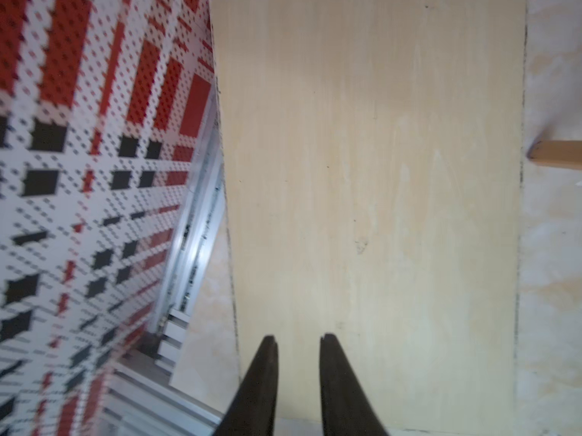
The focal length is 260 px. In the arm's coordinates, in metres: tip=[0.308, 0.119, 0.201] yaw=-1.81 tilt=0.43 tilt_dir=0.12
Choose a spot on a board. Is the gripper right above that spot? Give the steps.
Board: pixel (370, 74)
Going straight down, the gripper lands at: (324, 240)
Gap right in the picture ≈ 0.045 m
Gap up in the picture ≈ 0.160 m
Picture right, in the arm's axes = (cos(yaw), sin(yaw)) = (cos(-1.81), sin(-1.81)) = (-0.237, -0.972)
Picture up, in the arm's axes = (-sin(yaw), cos(yaw)) = (0.972, -0.237)
Move = gap right × picture right + gap up × picture up = 0.045 × (-0.237, -0.972) + 0.160 × (0.972, -0.237) = (0.145, -0.082) m
New position = tip + move = (0.308, 0.119) + (0.145, -0.082) = (0.453, 0.037) m
Length of the move = √(0.145² + (-0.082)²) = 0.167 m
Lined up (within 0.02 m)? 0.167 ≥ 0.02, so no
